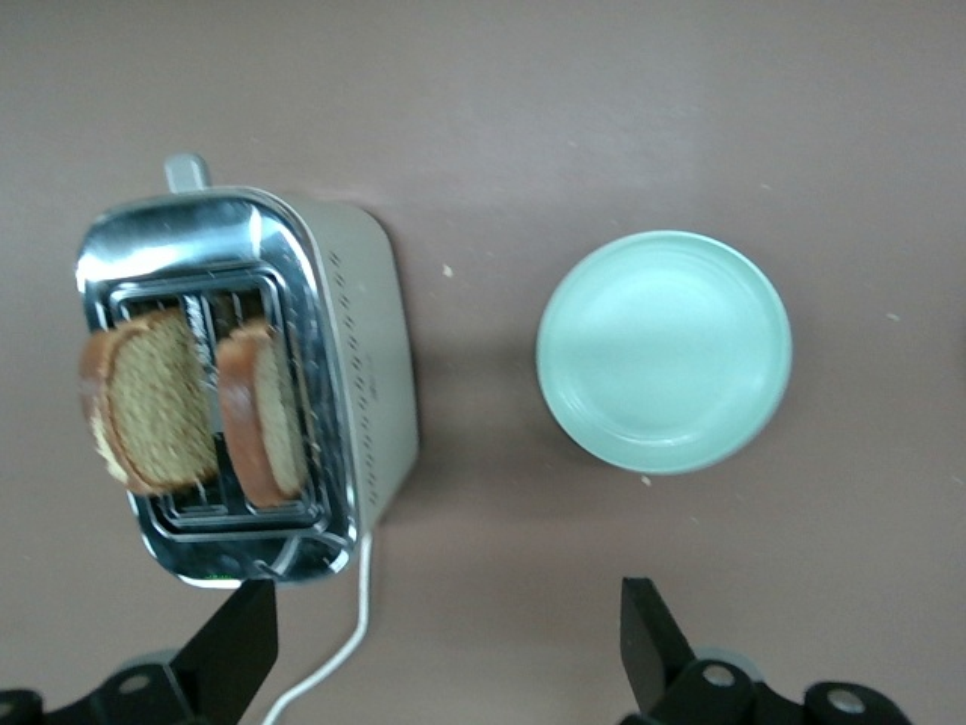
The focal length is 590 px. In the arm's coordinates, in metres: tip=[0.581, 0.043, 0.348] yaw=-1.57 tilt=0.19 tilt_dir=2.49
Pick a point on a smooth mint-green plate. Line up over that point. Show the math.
Smooth mint-green plate: pixel (666, 333)
Spot straight below the gripper: (524, 342)
Gap right in the image ≈ 0.118 m
Gap up in the image ≈ 0.010 m
Image right, in the arm's axes = (cos(yaw), sin(yaw)) = (cos(-1.57), sin(-1.57)) = (0.001, -1.000)
Image up, in the arm's axes = (-sin(yaw), cos(yaw)) = (1.000, 0.001)
Move = gap right × image right + gap up × image up = 0.118 × (0.001, -1.000) + 0.010 × (1.000, 0.001) = (0.010, -0.118) m
Target = tip + move = (0.581, 0.043) + (0.010, -0.118) = (0.591, -0.075) m
Distance to move = √(0.010² + (-0.118)²) = 0.118 m
Lined up already (within 0.02 m)? 0.118 ≥ 0.02, so no
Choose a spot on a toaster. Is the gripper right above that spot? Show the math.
Toaster: pixel (233, 256)
Spot straight below the gripper: (524, 342)
Gap right in the image ≈ -0.153 m
Gap up in the image ≈ 0.085 m
Image right, in the arm's axes = (cos(yaw), sin(yaw)) = (cos(-1.57), sin(-1.57)) = (0.001, -1.000)
Image up, in the arm's axes = (-sin(yaw), cos(yaw)) = (1.000, 0.001)
Move = gap right × image right + gap up × image up = -0.153 × (0.001, -1.000) + 0.085 × (1.000, 0.001) = (0.085, 0.153) m
Target = tip + move = (0.581, 0.043) + (0.085, 0.153) = (0.666, 0.196) m
Distance to move = √(0.085² + 0.153²) = 0.175 m
Lined up (within 0.02 m)? 0.175 ≥ 0.02, so no
